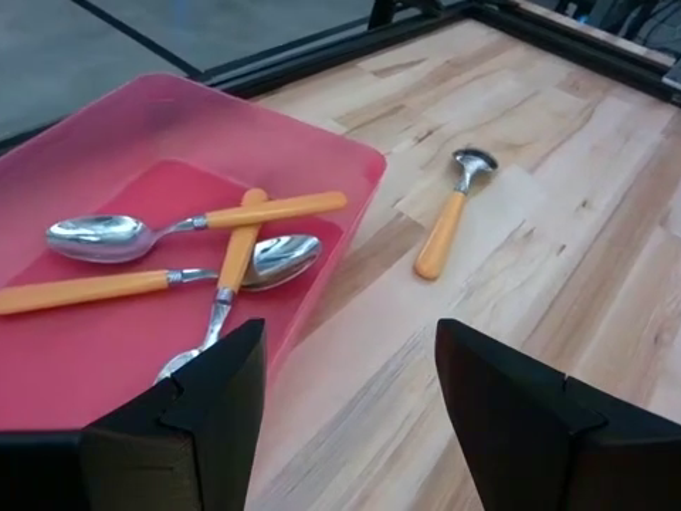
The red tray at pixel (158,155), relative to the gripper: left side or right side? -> left
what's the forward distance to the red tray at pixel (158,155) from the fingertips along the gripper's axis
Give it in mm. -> 269 mm
